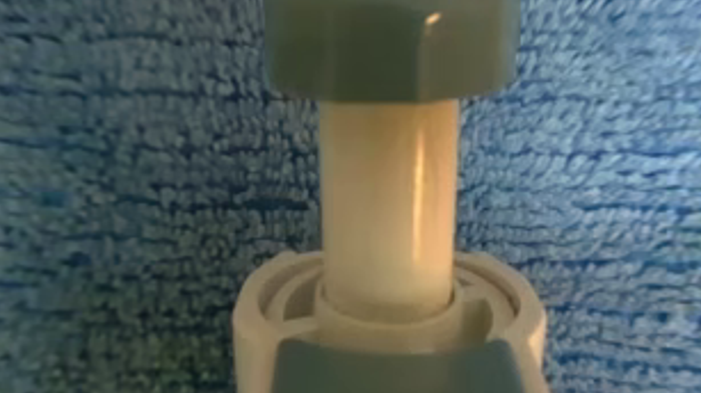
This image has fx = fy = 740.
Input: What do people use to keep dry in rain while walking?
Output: An umbrella or raincoat
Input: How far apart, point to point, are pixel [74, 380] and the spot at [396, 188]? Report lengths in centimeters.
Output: 6.3 cm
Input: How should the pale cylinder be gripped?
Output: Gently, around its sides
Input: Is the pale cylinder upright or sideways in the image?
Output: It is upright in the image.
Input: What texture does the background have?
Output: Fuzzy, ribbed fabric
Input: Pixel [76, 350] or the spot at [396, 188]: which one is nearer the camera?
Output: the spot at [396, 188]
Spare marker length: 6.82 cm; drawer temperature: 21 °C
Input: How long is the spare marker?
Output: 6.82 cm
